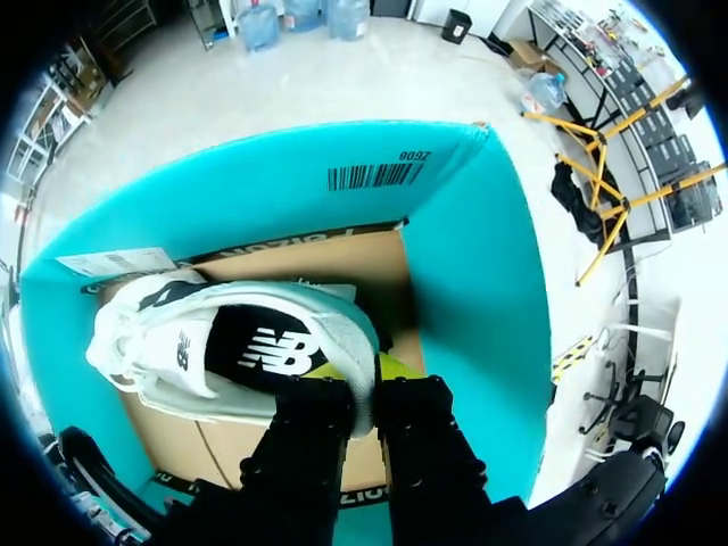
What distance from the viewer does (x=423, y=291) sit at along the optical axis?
186 mm

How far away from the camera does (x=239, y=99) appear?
0.721 m

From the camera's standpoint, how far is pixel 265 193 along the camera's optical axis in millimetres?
99

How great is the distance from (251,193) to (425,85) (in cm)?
164.4

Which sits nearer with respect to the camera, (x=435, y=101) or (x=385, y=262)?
(x=385, y=262)

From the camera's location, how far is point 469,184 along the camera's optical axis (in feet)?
0.329

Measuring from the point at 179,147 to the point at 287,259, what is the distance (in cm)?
81.9

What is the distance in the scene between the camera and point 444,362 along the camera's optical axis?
164mm

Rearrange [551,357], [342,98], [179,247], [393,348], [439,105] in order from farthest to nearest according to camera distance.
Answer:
[439,105]
[342,98]
[393,348]
[179,247]
[551,357]

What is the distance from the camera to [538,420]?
66 millimetres

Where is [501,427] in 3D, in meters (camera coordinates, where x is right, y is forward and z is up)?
(0.072, 0.093, -0.085)

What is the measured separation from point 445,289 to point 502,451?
109mm

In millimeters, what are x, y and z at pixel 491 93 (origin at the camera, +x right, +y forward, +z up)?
(952, 1276, 1322)

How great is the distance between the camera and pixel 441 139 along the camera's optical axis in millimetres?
78

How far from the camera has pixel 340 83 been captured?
1108 millimetres

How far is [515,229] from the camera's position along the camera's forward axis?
77 millimetres

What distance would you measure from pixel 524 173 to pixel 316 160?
5.262ft

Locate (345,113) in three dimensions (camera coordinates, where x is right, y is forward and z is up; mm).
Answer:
(-110, 1089, 827)

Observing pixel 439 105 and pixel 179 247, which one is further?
pixel 439 105

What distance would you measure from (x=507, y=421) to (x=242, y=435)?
23.8cm

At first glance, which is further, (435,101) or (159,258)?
(435,101)

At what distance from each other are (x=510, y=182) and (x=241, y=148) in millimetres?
95

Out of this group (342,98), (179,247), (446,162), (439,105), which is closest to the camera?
(446,162)
